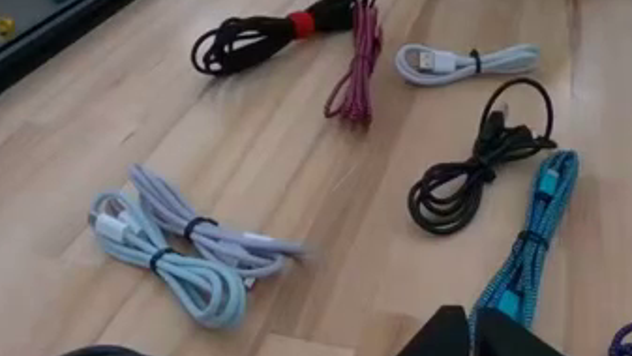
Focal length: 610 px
depth of the surface at <531, 319> ... 0.277 metres.
depth of the surface at <314, 42> ... 0.522 metres.
depth of the surface at <149, 291> ... 0.312 metres.
depth of the surface at <355, 171> ... 0.380 metres.
depth of the surface at <220, 272> ... 0.290 metres.
